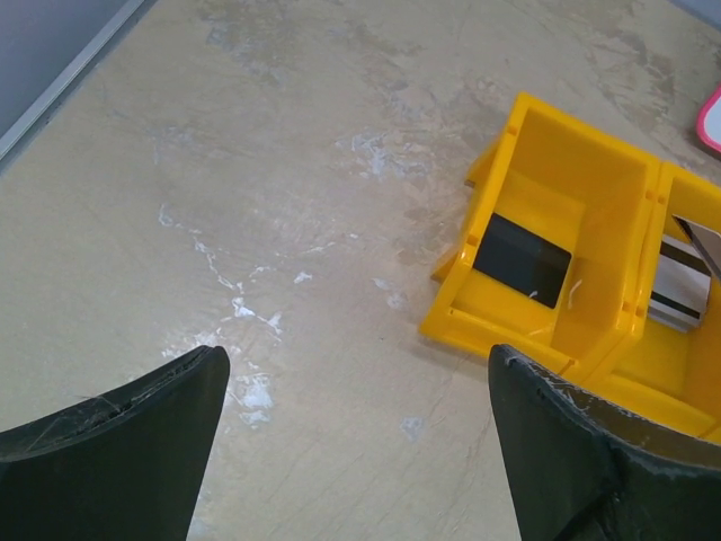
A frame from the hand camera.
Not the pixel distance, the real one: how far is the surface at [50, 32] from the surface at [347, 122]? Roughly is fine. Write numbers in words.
Twenty-three centimetres.
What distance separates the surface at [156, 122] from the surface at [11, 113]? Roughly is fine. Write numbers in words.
Eleven centimetres.
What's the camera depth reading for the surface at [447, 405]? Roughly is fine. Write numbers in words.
Thirty-five centimetres.
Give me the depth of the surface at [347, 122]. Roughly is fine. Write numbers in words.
Forty centimetres.
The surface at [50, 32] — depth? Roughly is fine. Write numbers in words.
Thirty-eight centimetres.
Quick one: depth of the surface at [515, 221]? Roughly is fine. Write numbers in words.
Forty centimetres.
